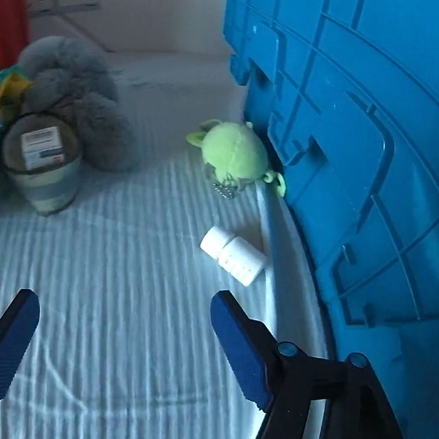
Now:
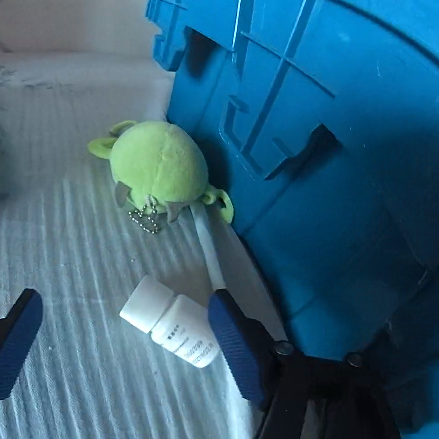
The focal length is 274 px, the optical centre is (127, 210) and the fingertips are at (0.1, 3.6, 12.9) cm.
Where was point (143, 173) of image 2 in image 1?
[222, 158]
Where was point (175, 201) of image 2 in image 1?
[242, 177]
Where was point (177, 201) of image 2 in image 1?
[244, 177]
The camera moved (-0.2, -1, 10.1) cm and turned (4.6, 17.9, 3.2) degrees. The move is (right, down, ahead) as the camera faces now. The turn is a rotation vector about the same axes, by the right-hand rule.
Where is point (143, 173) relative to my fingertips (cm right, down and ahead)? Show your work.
In image 1: (222, 158)
Lens distortion: too large to triangulate
Depth by eye ~ 17.8 cm
Right of the camera = (x - centre x) * depth / focal length = (143 - 127) * 17.8 / 274 = 1.0 cm
Down from the camera = (y - centre y) * depth / focal length = (173 - 210) * 17.8 / 274 = -2.4 cm
Offset = (right, down, depth) - fingertips = (1.0, -2.4, 17.8) - (0.1, 3.6, 12.9) = (0.9, -6.0, 4.9) cm
Would closing now pinch that exact spot? no
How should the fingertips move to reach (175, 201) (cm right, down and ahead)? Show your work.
In image 1: (242, 177)
Lens distortion: too large to triangulate
Depth by eye ~ 18.1 cm
Right of the camera = (x - centre x) * depth / focal length = (175 - 127) * 18.1 / 274 = 3.2 cm
Down from the camera = (y - centre y) * depth / focal length = (201 - 210) * 18.1 / 274 = -0.6 cm
Offset = (right, down, depth) - fingertips = (3.2, -0.6, 18.1) - (0.1, 3.6, 12.9) = (3.1, -4.2, 5.2) cm
Would closing now pinch that exact spot? no
